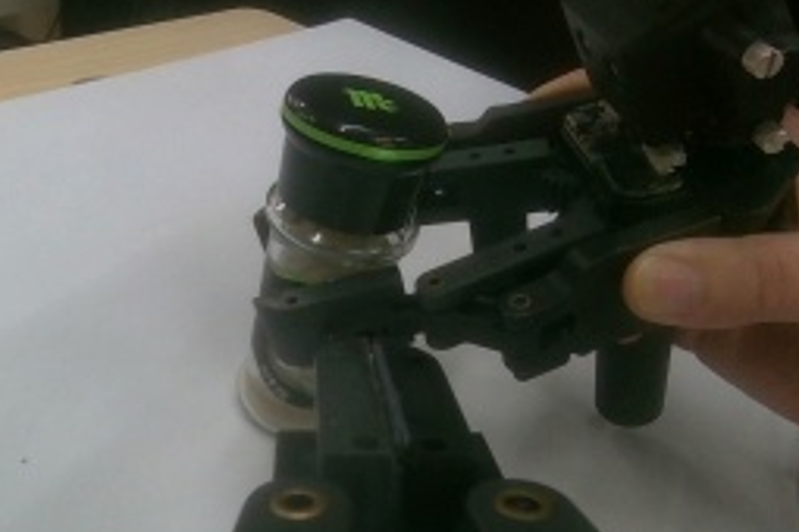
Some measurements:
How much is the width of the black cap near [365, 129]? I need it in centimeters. 3.5
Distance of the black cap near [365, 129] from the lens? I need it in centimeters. 15.5
